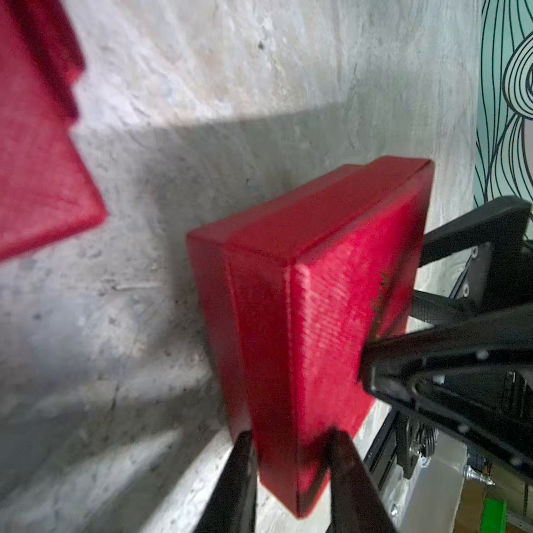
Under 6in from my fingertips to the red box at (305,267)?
yes

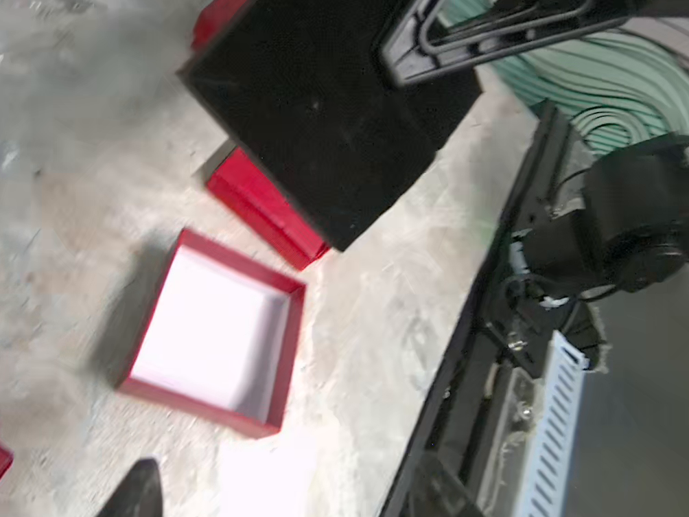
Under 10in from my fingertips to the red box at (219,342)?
yes

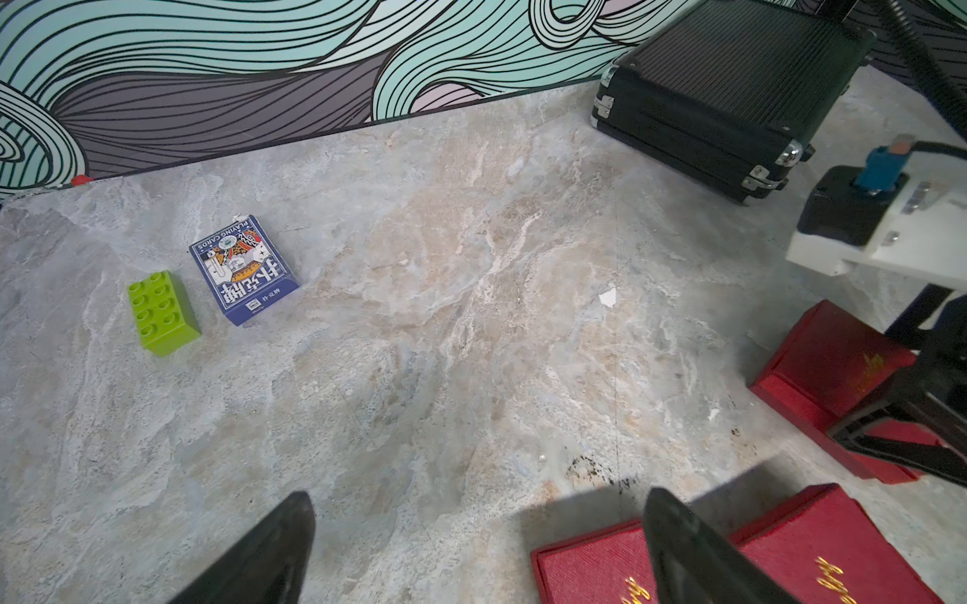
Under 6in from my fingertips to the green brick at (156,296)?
no

